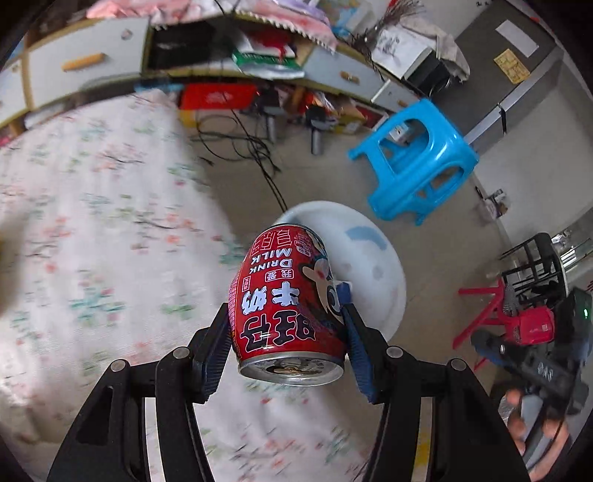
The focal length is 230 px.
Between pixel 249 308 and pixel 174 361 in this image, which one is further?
pixel 249 308

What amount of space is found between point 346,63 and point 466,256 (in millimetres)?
1418

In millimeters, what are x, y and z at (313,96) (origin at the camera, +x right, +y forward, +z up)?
(102, 819, 665)

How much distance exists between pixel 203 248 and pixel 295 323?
123mm

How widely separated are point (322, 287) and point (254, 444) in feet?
0.47

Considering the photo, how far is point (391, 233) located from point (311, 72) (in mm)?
738

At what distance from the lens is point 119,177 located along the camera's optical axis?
0.17 m

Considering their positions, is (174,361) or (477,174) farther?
(477,174)

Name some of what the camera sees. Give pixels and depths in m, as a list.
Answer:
- bright blue stool (415, 163): 0.700 m
- red can (287, 308): 0.090 m

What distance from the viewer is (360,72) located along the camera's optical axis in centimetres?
73.3

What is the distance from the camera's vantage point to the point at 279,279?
98mm

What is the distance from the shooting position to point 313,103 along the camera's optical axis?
82.2 centimetres

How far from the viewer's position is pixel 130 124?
0.625ft

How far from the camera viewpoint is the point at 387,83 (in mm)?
825

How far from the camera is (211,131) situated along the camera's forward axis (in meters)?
0.66

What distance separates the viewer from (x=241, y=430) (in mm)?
129

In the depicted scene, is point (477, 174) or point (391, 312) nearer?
point (391, 312)

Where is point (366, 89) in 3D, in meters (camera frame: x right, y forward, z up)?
(0.366, 0.848, 0.772)
